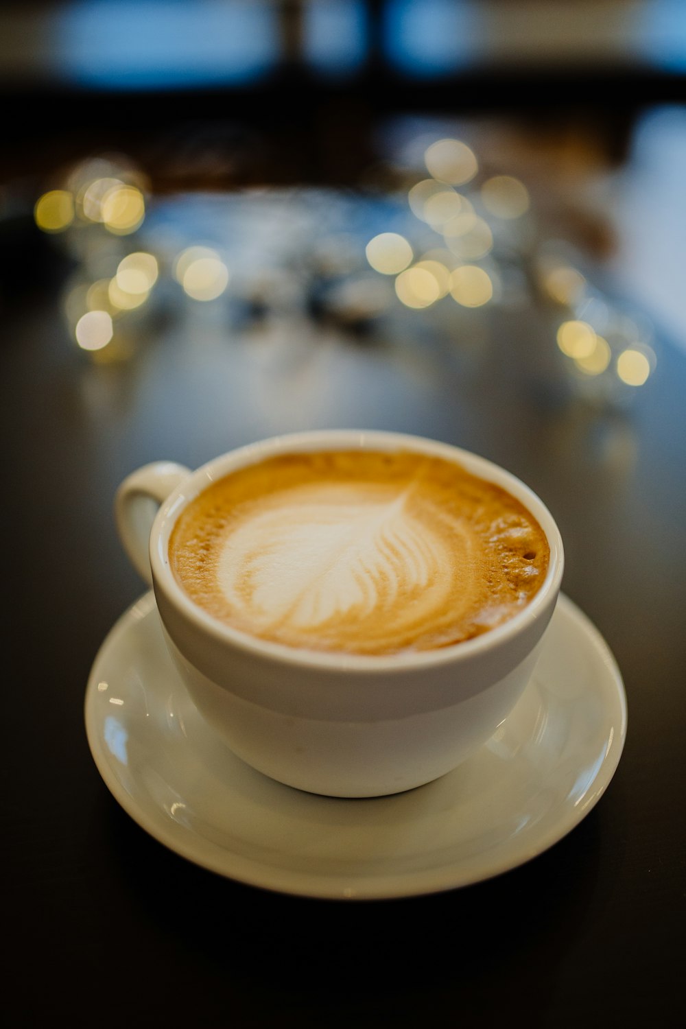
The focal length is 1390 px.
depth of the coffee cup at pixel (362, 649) Around 342mm
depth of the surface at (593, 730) Around 377mm
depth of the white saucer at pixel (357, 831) Around 352mm
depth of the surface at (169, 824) Around 346mm
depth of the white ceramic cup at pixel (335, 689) Around 330mm
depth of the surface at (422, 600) Around 363mm
